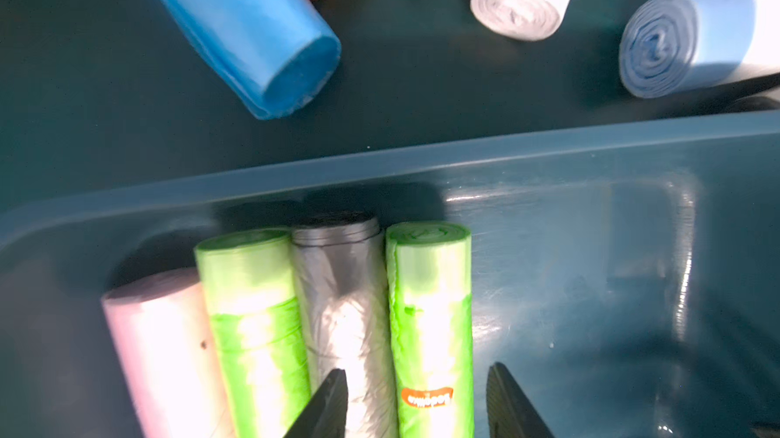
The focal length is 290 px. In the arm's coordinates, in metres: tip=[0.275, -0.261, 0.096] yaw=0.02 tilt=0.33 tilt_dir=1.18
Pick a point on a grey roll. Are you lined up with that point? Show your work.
Grey roll: pixel (339, 243)
Where the gripper would land: (403, 310)
Gap right in the picture ≈ -0.026 m
Gap up in the picture ≈ 0.029 m
Picture right, in the arm's axes = (cos(yaw), sin(yaw)) = (cos(0.02), sin(0.02)) = (1.000, 0.020)
Picture up, in the arm's axes = (-sin(yaw), cos(yaw)) = (-0.020, 1.000)
Move = gap right × picture right + gap up × picture up = -0.026 × (1.000, 0.020) + 0.029 × (-0.020, 1.000) = (-0.027, 0.028) m
Goal = tip + move = (0.275, -0.261) + (-0.027, 0.028) = (0.248, -0.233) m
Distance to move = √((-0.027)² + 0.028²) = 0.039 m
Lined up (within 0.02 m)? 0.039 ≥ 0.02, so no
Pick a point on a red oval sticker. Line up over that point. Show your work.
Red oval sticker: pixel (438, 397)
Where the gripper would land: (403, 310)
Gap right in the picture ≈ 0.016 m
Gap up in the picture ≈ -0.043 m
Picture right, in the arm's axes = (cos(yaw), sin(yaw)) = (cos(0.02), sin(0.02)) = (1.000, 0.020)
Picture up, in the arm's axes = (-sin(yaw), cos(yaw)) = (-0.020, 1.000)
Move = gap right × picture right + gap up × picture up = 0.016 × (1.000, 0.020) + (-0.043) × (-0.020, 1.000) = (0.017, -0.043) m
Goal = tip + move = (0.275, -0.261) + (0.017, -0.043) = (0.292, -0.304) m
Distance to move = √(0.017² + (-0.043)²) = 0.046 m
Lined up already (within 0.02 m)? 0.046 ≥ 0.02, so no
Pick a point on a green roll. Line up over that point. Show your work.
Green roll: pixel (429, 248)
Where the gripper would land: (403, 310)
Gap right in the picture ≈ 0.012 m
Gap up in the picture ≈ 0.027 m
Picture right, in the arm's axes = (cos(yaw), sin(yaw)) = (cos(0.02), sin(0.02)) = (1.000, 0.020)
Picture up, in the arm's axes = (-sin(yaw), cos(yaw)) = (-0.020, 1.000)
Move = gap right × picture right + gap up × picture up = 0.012 × (1.000, 0.020) + 0.027 × (-0.020, 1.000) = (0.011, 0.027) m
Goal = tip + move = (0.275, -0.261) + (0.011, 0.027) = (0.286, -0.234) m
Distance to move = √(0.011² + 0.027²) = 0.029 m
Lined up already (within 0.02 m)? 0.029 ≥ 0.02, so no
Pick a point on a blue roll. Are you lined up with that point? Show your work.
Blue roll: pixel (246, 15)
Where the gripper would land: (403, 310)
Gap right in the picture ≈ -0.056 m
Gap up in the picture ≈ 0.111 m
Picture right, in the arm's axes = (cos(yaw), sin(yaw)) = (cos(0.02), sin(0.02)) = (1.000, 0.020)
Picture up, in the arm's axes = (-sin(yaw), cos(yaw)) = (-0.020, 1.000)
Move = gap right × picture right + gap up × picture up = -0.056 × (1.000, 0.020) + 0.111 × (-0.020, 1.000) = (-0.058, 0.110) m
Goal = tip + move = (0.275, -0.261) + (-0.058, 0.110) = (0.217, -0.151) m
Distance to move = √((-0.058)² + 0.110²) = 0.124 m
Lined up (within 0.02 m)? 0.124 ≥ 0.02, so no
